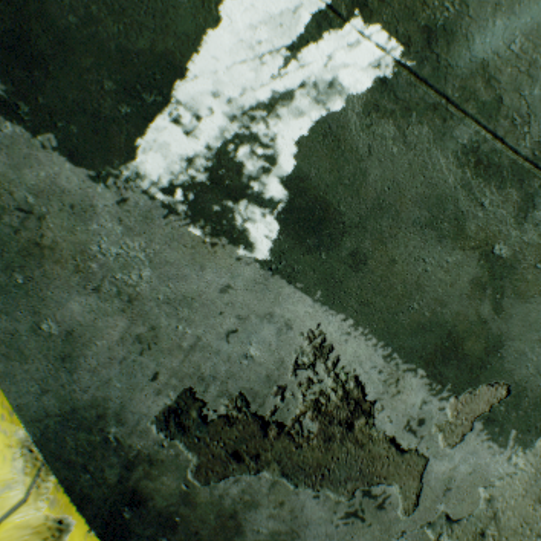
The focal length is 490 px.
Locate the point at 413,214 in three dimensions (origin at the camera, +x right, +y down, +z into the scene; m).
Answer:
(0.56, -0.22, 1.83)

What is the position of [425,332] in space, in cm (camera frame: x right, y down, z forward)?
(63, 25, 189)

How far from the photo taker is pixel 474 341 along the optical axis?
1.83 m

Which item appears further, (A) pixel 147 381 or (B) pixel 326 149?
(A) pixel 147 381

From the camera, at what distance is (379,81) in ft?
5.72

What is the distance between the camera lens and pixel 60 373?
2.14m

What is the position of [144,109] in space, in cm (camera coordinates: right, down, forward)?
(-43, -58, 188)

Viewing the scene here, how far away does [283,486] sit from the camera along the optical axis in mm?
2105

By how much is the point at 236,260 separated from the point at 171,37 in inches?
32.4

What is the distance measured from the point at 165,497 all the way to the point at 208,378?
574 mm

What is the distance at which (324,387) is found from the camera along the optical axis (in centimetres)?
202

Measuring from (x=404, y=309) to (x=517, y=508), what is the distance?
0.92 meters

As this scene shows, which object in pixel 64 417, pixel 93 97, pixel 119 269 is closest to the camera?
pixel 93 97

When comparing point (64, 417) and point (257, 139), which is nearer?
point (257, 139)

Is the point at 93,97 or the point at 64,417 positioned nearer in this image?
the point at 93,97

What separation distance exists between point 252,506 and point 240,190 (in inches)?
53.1

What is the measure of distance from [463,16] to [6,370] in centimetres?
217

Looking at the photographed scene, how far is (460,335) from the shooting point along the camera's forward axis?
72.8 inches

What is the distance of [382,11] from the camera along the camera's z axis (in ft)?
5.48

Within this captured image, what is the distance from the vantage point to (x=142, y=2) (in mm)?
1778

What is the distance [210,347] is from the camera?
2.07 meters

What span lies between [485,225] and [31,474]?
1709mm

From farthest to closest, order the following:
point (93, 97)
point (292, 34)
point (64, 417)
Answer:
point (64, 417), point (93, 97), point (292, 34)
